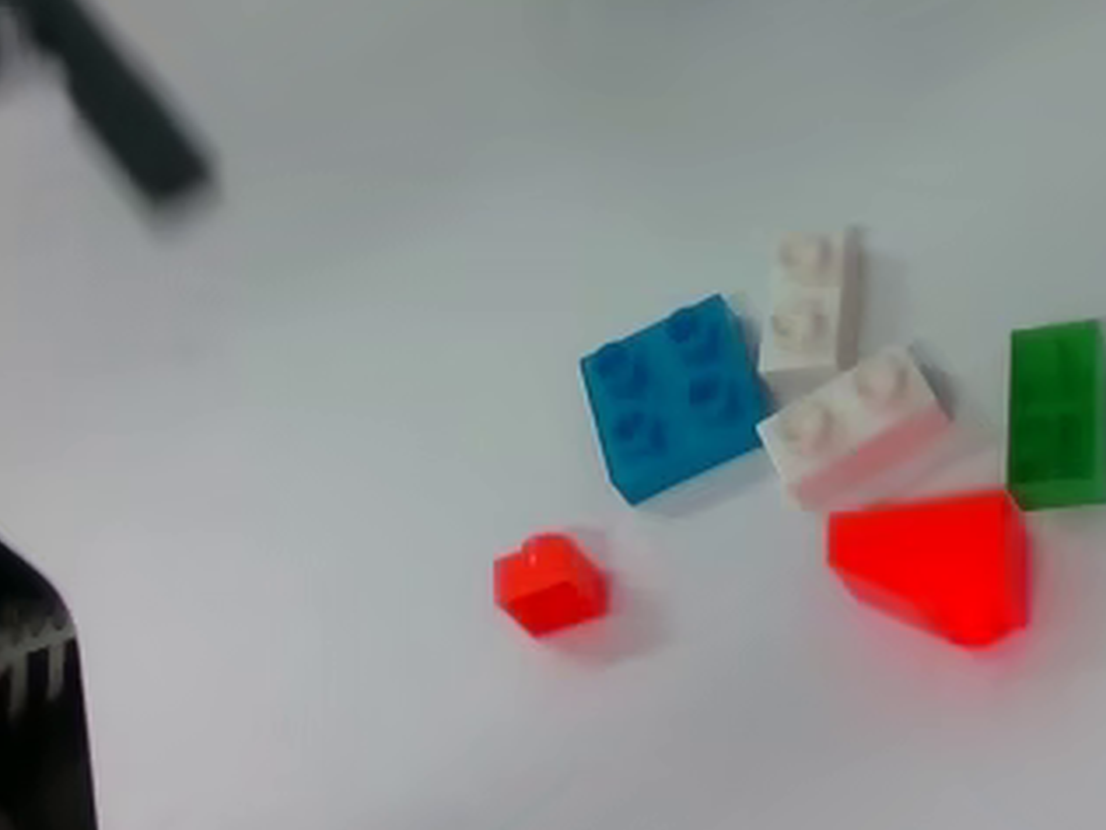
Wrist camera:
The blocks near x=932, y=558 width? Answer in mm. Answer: Approximately 22mm.
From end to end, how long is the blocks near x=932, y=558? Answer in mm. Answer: Around 33mm, longest side.
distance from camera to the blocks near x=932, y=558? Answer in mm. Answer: Roughly 351mm.
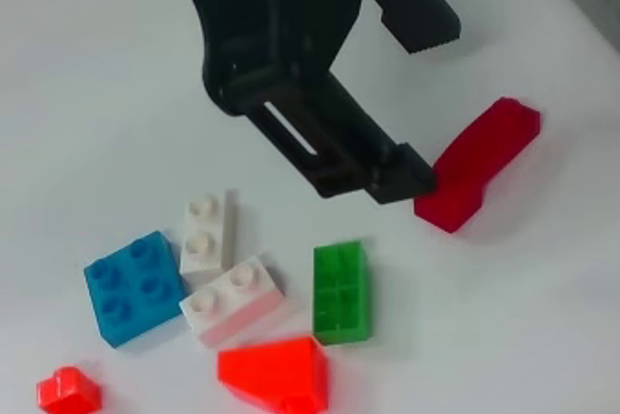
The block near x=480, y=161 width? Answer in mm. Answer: Approximately 18mm.
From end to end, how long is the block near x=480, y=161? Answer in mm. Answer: Around 49mm, longest side.
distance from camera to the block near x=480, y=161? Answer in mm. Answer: Roughly 351mm.
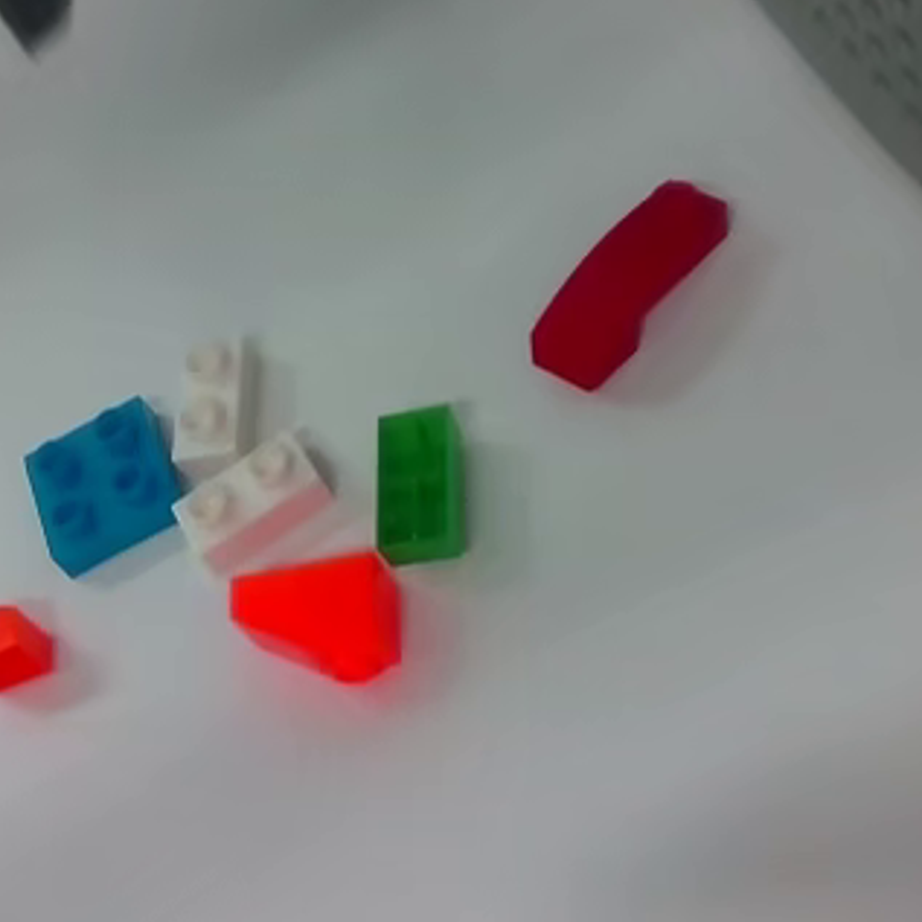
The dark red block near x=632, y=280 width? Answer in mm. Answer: Approximately 18mm.
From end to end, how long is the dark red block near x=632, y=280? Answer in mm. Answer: Around 50mm, longest side.
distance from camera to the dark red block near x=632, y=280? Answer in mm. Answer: Roughly 362mm.
